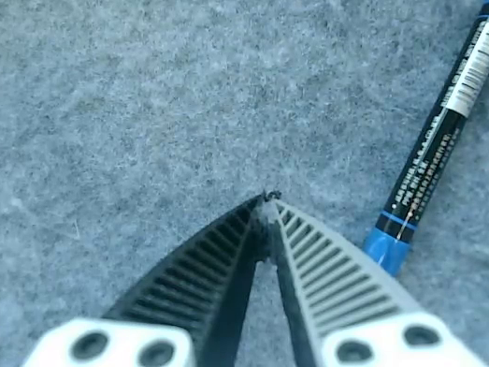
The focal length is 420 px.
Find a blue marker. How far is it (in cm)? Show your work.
Position in the image: (448, 119)
Edge pixels: (437, 99), (468, 114)
Apparent size = sqrt((468 - 437)^2 + (114 - 99)^2) = 34 px
True size: about 1.0 cm
Depth = focal length * true size / apparent size = 420 * 1.0 / 34 = 12.4 cm
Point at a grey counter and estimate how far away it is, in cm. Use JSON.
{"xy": [122, 30], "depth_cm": 15.9}
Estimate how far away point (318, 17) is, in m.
0.149
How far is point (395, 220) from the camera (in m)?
0.129
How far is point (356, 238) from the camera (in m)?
0.136
